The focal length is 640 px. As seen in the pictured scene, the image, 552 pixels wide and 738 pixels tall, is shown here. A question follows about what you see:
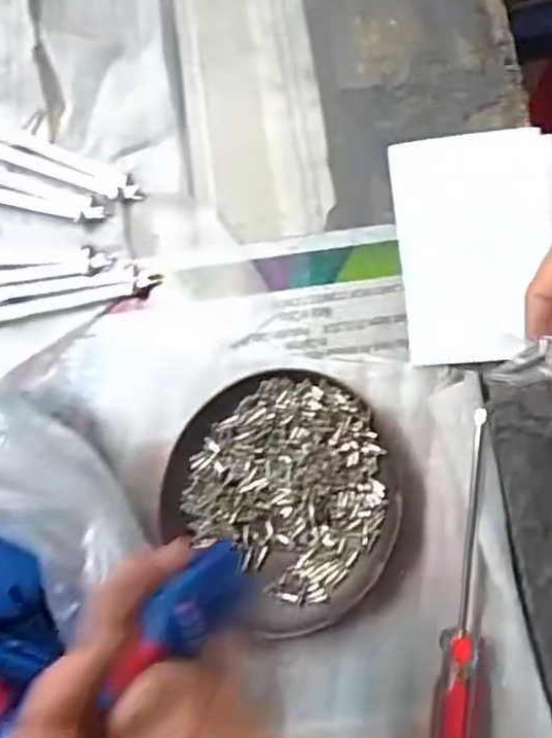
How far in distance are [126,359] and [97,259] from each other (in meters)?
0.06

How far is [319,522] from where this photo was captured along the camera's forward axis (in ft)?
1.16

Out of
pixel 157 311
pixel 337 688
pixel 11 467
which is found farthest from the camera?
pixel 157 311

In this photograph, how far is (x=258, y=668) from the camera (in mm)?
358

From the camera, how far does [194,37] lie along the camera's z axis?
39.9 centimetres

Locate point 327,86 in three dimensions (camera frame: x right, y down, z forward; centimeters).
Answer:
(2.9, -17.5, 37.6)

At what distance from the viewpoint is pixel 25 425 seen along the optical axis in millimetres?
339

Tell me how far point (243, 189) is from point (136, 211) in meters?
0.06

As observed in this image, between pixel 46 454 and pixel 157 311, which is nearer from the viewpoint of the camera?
pixel 46 454

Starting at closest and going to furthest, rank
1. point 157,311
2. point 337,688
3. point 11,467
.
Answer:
point 11,467 → point 337,688 → point 157,311

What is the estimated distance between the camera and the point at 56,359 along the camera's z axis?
0.40 meters

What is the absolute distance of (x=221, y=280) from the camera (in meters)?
0.38

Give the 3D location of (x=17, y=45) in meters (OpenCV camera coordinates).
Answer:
(-0.171, -0.215, 0.426)

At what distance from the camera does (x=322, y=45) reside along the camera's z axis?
14.89 inches

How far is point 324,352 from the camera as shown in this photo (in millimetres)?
367

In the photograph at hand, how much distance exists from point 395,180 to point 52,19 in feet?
0.81

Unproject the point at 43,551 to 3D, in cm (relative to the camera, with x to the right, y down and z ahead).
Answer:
(-8.7, 6.5, 30.5)

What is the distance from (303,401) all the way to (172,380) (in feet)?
0.27

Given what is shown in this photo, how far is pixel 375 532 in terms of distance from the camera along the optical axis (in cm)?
34.3

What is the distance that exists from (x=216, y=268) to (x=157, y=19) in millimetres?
171

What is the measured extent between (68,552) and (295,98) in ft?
0.86

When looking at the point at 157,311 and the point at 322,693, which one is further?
the point at 157,311

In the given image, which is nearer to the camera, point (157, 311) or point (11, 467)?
point (11, 467)
